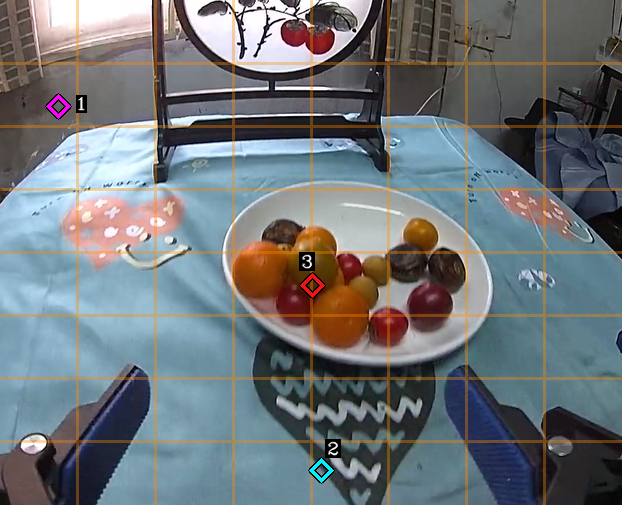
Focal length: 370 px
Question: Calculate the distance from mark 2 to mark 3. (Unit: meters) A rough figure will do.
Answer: 0.13

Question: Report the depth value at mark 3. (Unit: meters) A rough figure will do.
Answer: 0.27

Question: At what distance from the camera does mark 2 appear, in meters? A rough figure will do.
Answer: 0.21

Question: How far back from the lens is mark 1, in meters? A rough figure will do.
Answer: 0.95

